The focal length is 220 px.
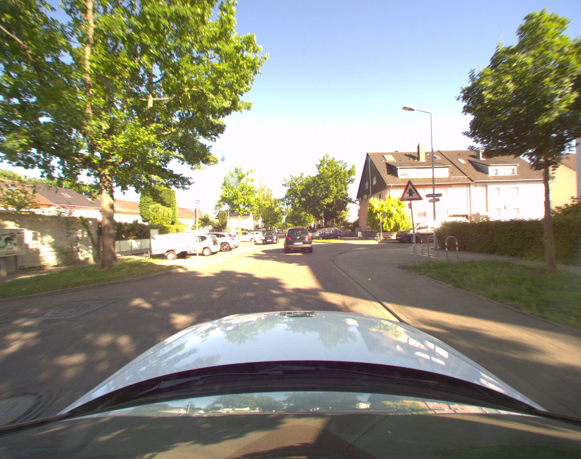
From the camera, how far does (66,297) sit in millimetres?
5623

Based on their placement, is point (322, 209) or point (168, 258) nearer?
point (168, 258)

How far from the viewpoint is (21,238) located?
858 cm

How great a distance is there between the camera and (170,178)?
35.1 feet

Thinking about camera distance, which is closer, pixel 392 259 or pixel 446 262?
pixel 446 262

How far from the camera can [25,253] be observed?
8724 mm

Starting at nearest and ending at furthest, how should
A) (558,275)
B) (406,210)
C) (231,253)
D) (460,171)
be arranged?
1. (558,275)
2. (231,253)
3. (406,210)
4. (460,171)

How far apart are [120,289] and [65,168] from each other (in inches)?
288

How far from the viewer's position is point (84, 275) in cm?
756

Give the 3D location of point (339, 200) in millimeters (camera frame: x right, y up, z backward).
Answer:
(8094, 4980, -39495)

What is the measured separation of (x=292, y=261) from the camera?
10393 millimetres

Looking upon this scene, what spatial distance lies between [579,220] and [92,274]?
16.0 meters

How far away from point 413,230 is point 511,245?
10.5 meters

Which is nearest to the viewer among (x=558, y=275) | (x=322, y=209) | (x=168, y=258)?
(x=558, y=275)

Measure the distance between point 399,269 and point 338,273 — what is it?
211 cm

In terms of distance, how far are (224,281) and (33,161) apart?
776 cm

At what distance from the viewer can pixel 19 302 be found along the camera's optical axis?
17.1 feet

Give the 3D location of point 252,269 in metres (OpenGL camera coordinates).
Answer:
(-1.63, -1.60, -8.48)

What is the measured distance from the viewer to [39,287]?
20.8 feet

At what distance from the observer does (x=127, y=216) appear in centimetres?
3956

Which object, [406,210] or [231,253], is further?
[406,210]

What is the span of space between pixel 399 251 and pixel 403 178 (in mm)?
19061

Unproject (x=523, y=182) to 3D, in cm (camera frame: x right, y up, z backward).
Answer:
(2991, 587, -2842)
